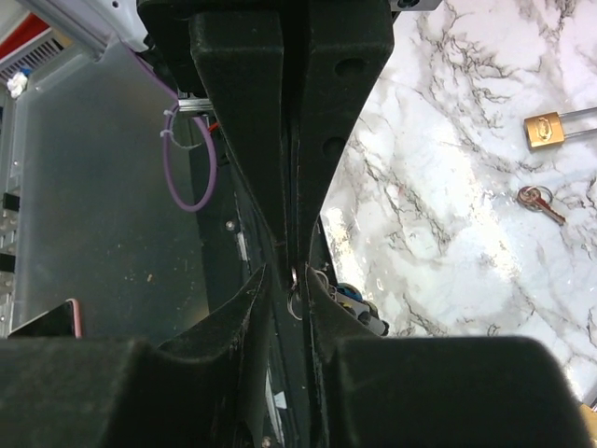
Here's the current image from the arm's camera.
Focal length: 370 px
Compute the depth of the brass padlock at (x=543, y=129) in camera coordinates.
The brass padlock at (x=543, y=129) sits about 32.6 cm away.
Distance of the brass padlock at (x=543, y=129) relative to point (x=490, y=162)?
Around 5.1 cm, point to point.
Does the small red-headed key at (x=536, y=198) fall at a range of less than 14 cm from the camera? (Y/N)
N
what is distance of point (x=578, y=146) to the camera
Around 32.0 cm.
